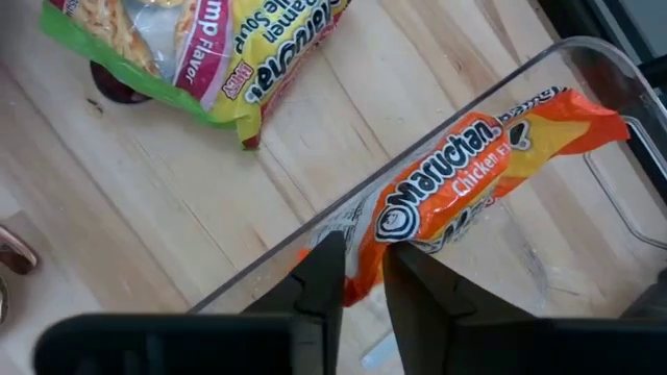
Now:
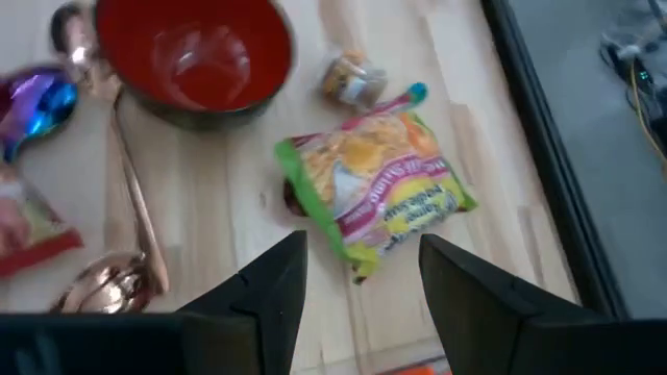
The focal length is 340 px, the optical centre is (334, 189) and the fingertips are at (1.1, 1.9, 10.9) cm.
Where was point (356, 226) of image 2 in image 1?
[204, 79]
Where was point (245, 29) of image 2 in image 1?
out of view
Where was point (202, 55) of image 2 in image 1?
out of view
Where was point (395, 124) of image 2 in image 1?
out of view
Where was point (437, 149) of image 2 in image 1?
out of view
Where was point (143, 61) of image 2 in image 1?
out of view
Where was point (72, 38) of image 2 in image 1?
out of view
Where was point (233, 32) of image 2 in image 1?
out of view
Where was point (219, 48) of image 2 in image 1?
out of view
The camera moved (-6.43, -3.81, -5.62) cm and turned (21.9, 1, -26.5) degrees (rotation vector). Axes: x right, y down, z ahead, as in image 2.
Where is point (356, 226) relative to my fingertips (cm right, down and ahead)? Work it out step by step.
Same point in image 1: (204, 79)
Lens distortion: small
With the camera's turn undone = (204, 79) rotated by (-21.9, -1, 26.5) degrees = (237, 164)
Disparity in x = 237 - 356 = -119 px
Pixels from centre = 237 - 334 = -97 px
Depth = (focal length × move right - pixels from centre × move ahead) / disparity = (340 × (-6.43) - (-97) × (-5.62)) / (-119) = (-2186.2 - 545.14) / (-119) = -2731.34 / (-119) = 23.0 cm
Right of the camera = (x - centre x) × depth / focal length = (356 - 334) × 23.0 / 340 = 1.5 cm
Down from the camera = (y - centre y) × depth / focal length = (226 - 189) × 23.0 / 340 = 2.5 cm
From the fingertips = (right, down, depth) - fingertips = (1.5, 2.5, 23.0) - (1.1, 1.9, 10.9) = (0.4, 0.6, 12.1) cm
Between the fingers? no
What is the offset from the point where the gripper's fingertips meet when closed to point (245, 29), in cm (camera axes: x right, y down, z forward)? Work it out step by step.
Same point in image 1: out of view, so can't triangulate
Depth ≈ 24.2 cm
Right of the camera = (x - centre x) × depth / focal length = (245 - 334) × 24.2 / 340 = -6.3 cm
Down from the camera = (y - centre y) × depth / focal length = (29 - 189) × 24.2 / 340 = -11.4 cm
From the fingertips = (right, down, depth) - fingertips = (-6.3, -11.4, 24.2) - (1.1, 1.9, 10.9) = (-7.4, -13.3, 13.3) cm
Between the fingers? no
